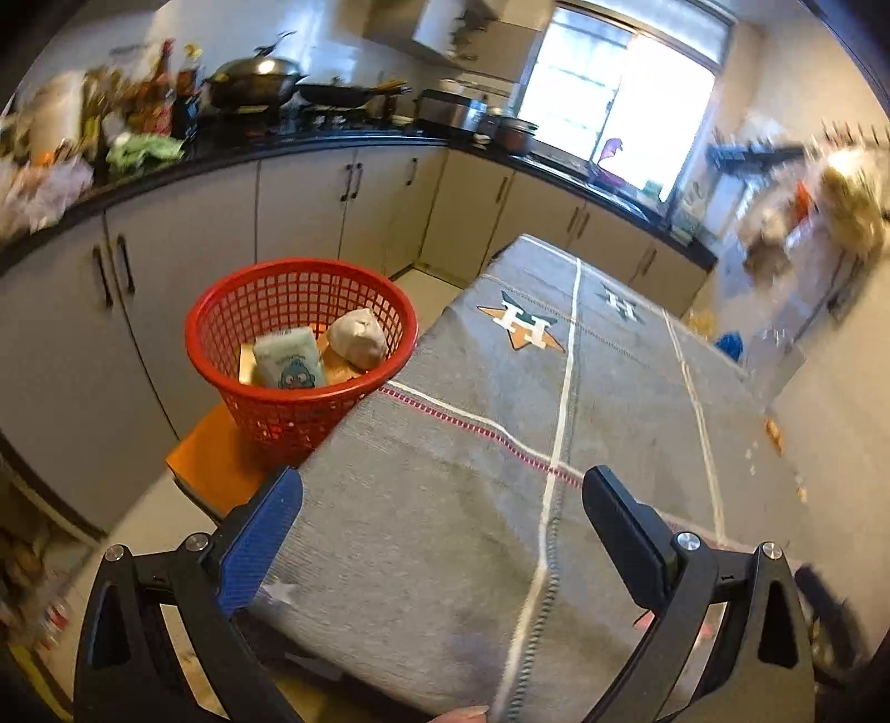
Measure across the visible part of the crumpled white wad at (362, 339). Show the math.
Real size ~ 5.0 cm
Edge pixels: (336, 354), (382, 328)
Apparent size = sqrt((382 - 336)**2 + (354 - 328)**2) = 53 px
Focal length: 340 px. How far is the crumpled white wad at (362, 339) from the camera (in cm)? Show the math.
Distance = focal length * real size / apparent size = 340 * 5.0 / 53 = 32.1 cm
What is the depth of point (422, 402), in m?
0.245
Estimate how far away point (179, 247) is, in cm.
52.3
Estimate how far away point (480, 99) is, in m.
1.636
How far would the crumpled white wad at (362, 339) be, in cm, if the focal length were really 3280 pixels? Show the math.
Distance = focal length * real size / apparent size = 3280 * 5.0 / 53 = 309.4 cm
